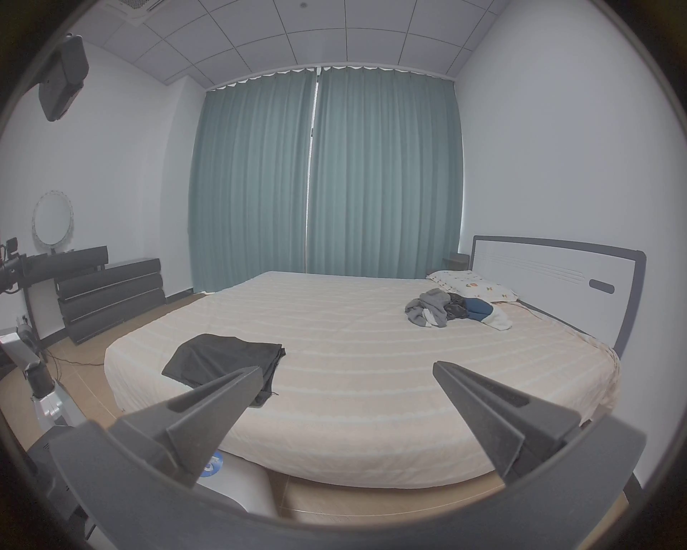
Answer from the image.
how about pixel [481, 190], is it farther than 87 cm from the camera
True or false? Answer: True.
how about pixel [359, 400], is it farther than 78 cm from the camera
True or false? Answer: False.
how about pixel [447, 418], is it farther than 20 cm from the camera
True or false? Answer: True.
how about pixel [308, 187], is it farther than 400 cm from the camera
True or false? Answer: False.
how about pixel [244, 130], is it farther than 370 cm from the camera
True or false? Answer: False.
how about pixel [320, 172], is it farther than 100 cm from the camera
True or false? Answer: True.
